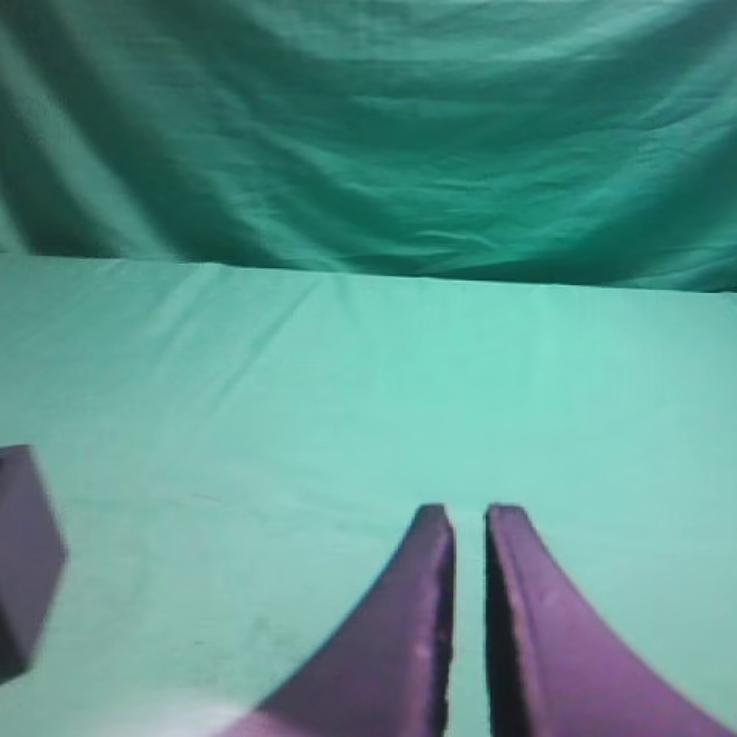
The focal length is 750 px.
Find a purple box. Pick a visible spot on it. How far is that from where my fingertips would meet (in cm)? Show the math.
Where the fingertips would meet: at (461, 497), depth ≈ 12.1 cm
Purple box: at (6, 560), depth ≈ 36.2 cm
Ahead = object depth - fingertip depth = 36.2 - 12.1 = 24.1 cm
Right of the fingertips ≈ -21.8 cm
Down from the fingertips ≈ 8.0 cm
Distance = sqrt(ahead^2 + right^2 + down^2) = sqrt(24.1^2 + (-21.8)^2 + 8.0^2) = 33.5 cm
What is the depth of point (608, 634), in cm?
8.0
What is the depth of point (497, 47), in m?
0.667
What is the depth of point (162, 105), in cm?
77.1
